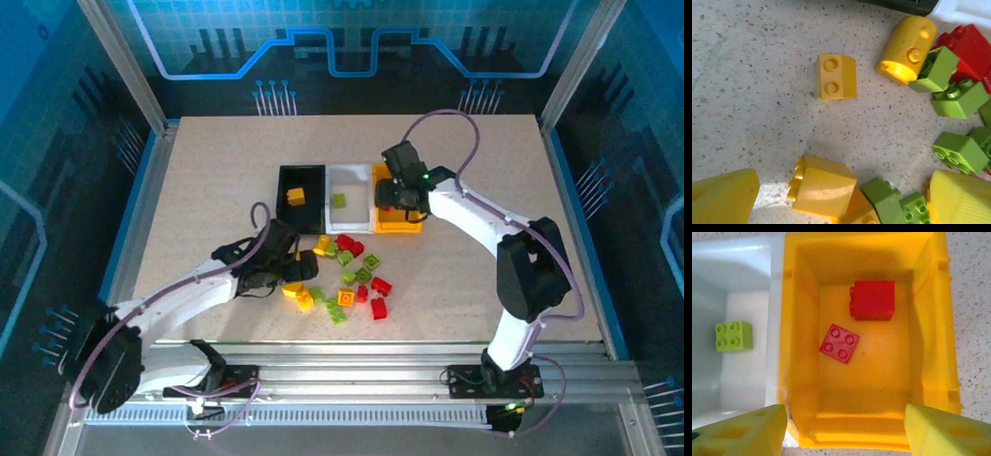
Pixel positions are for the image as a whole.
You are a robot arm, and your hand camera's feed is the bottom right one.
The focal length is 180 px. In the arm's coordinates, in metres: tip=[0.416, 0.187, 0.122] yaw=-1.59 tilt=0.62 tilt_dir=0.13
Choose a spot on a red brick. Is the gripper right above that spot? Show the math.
Red brick: at (873, 300)
Where the gripper would land: (855, 392)
Error right in the picture ≈ 0.021 m
Error up in the picture ≈ 0.088 m
Picture right, in the arm's axes = (cos(yaw), sin(yaw)) = (cos(-1.59), sin(-1.59)) = (-0.019, -1.000)
Picture up, in the arm's axes = (-sin(yaw), cos(yaw)) = (1.000, -0.019)
Move = error right · picture right + error up · picture up = 0.021 · (-0.019, -1.000) + 0.088 · (1.000, -0.019) = (0.088, -0.023) m
Target = tip + move = (0.416, 0.187) + (0.088, -0.023) = (0.504, 0.164) m
Distance to move = √(0.088² + (-0.023)²) = 0.091 m
Lined up (within 0.02 m)? 0.091 ≥ 0.02, so no
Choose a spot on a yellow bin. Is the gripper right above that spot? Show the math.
Yellow bin: at (935, 324)
Where the gripper would land: (855, 392)
Error right in the picture ≈ 0.062 m
Error up in the picture ≈ 0.053 m
Picture right, in the arm's axes = (cos(yaw), sin(yaw)) = (cos(-1.59), sin(-1.59)) = (-0.019, -1.000)
Picture up, in the arm's axes = (-sin(yaw), cos(yaw)) = (1.000, -0.019)
Move = error right · picture right + error up · picture up = 0.062 · (-0.019, -1.000) + 0.053 · (1.000, -0.019) = (0.052, -0.063) m
Target = tip + move = (0.416, 0.187) + (0.052, -0.063) = (0.468, 0.124) m
Distance to move = √(0.052² + (-0.063)²) = 0.082 m
Lined up (within 0.02 m)? 0.082 ≥ 0.02, so no
